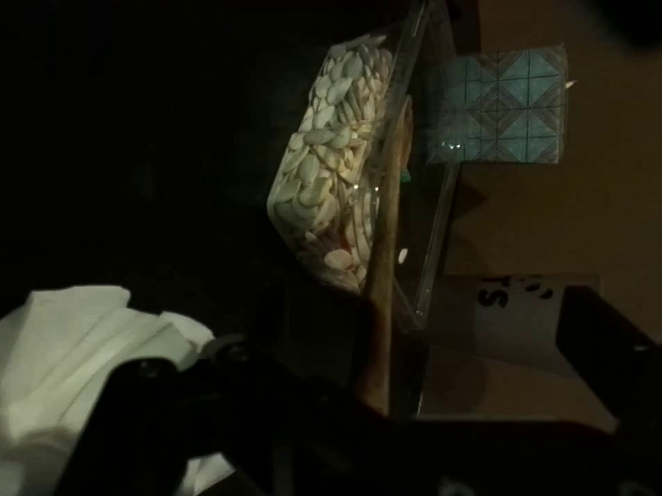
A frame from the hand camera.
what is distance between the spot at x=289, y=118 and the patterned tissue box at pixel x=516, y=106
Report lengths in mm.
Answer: 279 millimeters
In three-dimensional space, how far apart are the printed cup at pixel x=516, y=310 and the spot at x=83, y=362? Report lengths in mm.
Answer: 343 millimeters
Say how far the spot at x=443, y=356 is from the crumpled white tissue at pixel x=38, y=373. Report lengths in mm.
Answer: 497 millimeters
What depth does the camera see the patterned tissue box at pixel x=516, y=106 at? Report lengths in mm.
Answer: 478 millimeters
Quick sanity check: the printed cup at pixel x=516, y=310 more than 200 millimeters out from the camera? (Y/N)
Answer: Y
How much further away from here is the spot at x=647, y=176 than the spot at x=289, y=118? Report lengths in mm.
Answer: 293 millimeters
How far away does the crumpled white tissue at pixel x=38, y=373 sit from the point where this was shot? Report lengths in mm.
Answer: 148 millimeters
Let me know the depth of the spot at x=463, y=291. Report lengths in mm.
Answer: 439 millimeters
